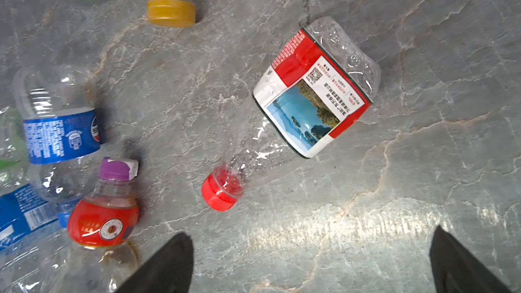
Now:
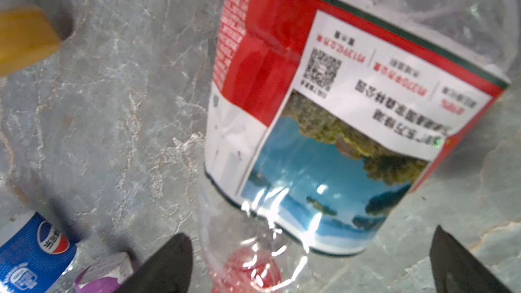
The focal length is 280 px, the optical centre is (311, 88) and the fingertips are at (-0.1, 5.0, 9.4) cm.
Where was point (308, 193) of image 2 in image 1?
[292, 115]
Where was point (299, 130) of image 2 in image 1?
[299, 91]
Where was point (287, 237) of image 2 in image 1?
[275, 131]
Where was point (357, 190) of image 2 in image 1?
[311, 120]
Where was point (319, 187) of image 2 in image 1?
[298, 114]
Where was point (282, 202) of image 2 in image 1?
[281, 115]
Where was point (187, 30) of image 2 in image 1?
[259, 46]
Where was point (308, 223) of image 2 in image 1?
[288, 127]
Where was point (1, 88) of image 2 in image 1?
[130, 29]
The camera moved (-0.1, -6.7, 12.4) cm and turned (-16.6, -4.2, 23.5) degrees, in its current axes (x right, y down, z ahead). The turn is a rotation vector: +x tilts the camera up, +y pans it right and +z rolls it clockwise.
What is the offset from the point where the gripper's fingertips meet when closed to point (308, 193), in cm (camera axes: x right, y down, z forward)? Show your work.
In image 1: (292, 115)
Lens distortion: small
With the camera's turn undone = (292, 115) rotated by (16.6, 4.2, -23.5) degrees = (308, 37)
Shift in y = 37 − 193 = -156 px
Pixels from centre = 37 − 88 = -51 px
Depth = (focal length × move down − pixels from centre × move ahead) ÷ shift = (280 × (-6.7) − (-51) × 12.4) ÷ (-156) = (-1876 − (-632.4)) ÷ (-156) = -1243.6 ÷ (-156) = 8.0 cm
Right of the camera ≈ -0.1 cm
Down from the camera ≈ 2.8 cm
Offset = (right, down, depth) − fingertips = (-0.1, 2.8, 8.0) − (-0.1, 5.0, 9.4) = (0.0, -2.2, -1.4) cm
Would closing now pinch that exact spot? no
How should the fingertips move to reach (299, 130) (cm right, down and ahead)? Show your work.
In image 1: (299, 91)
Lens distortion: small
With the camera's turn undone = (299, 91) rotated by (16.6, 4.2, -23.5) degrees = (304, 11)
Shift in y = 11 − 130 = -119 px
Pixels from centre = 11 − 88 = -77 px
Depth = (focal length × move down − pixels from centre × move ahead) ÷ shift = (280 × (-6.7) − (-77) × 12.4) ÷ (-119) = (-1876 − (-954.8)) ÷ (-119) = -921.2 ÷ (-119) = 7.7 cm
Right of the camera = (x − centre x) × depth ÷ focal length = (299 − 311) × 7.7 ÷ 280 = -0.3 cm
Down from the camera = (y − centre y) × depth ÷ focal length = (130 − 88) × 7.7 ÷ 280 = 1.2 cm
Offset = (right, down, depth) − fingertips = (-0.3, 1.2, 7.7) − (-0.1, 5.0, 9.4) = (-0.2, -3.8, -1.7) cm
Would closing now pinch that exact spot? no
